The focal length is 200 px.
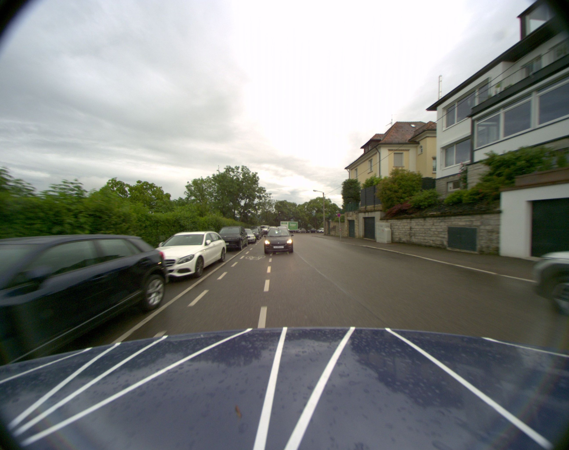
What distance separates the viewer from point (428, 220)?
39.3ft

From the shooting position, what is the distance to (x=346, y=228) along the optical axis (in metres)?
25.5

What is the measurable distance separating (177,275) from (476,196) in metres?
13.4

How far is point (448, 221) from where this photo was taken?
34.7 feet

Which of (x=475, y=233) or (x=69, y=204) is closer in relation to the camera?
(x=69, y=204)

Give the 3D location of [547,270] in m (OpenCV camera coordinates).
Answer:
(4.47, 0.74, 3.41)

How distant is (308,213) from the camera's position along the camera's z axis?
262ft

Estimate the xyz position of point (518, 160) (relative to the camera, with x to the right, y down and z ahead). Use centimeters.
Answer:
(1000, -288, 859)

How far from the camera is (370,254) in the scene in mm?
11340

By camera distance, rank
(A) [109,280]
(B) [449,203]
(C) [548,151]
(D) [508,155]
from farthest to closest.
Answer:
(B) [449,203] → (D) [508,155] → (C) [548,151] → (A) [109,280]

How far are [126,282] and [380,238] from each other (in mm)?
16620

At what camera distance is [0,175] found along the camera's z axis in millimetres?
5607

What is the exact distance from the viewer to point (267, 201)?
5776 centimetres

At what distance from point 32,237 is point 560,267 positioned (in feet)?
36.9

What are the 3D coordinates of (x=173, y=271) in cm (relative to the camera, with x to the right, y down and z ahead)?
(-316, 125, 566)

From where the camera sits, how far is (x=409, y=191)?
48.9 feet

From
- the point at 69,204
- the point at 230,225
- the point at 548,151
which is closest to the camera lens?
the point at 69,204

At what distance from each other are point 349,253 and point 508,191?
6981 mm

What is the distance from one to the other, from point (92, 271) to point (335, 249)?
504 inches

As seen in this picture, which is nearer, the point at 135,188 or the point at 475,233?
the point at 475,233

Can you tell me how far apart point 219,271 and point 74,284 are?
5401mm

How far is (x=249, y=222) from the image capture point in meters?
44.1

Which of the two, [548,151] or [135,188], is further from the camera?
[135,188]
